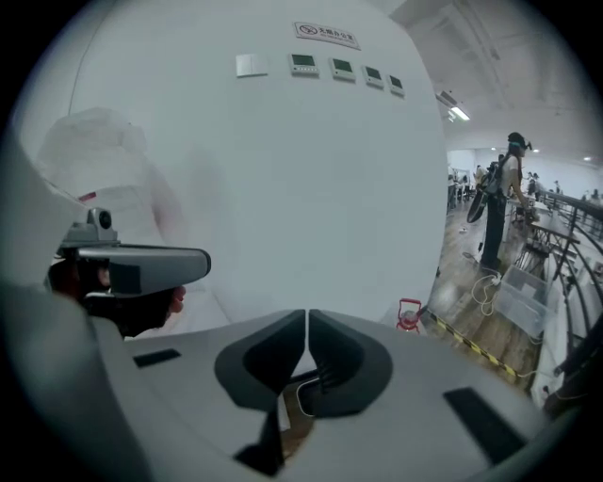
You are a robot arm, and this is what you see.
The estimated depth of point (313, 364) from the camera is 65.9 centimeters.
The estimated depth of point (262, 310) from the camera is 45.1 centimeters.
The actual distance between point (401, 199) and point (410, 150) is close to 21.3 centimeters.
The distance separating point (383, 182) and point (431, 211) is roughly 40.0 centimeters.
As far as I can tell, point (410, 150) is 43.9 centimeters from the camera.
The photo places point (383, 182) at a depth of 44.4 centimeters.
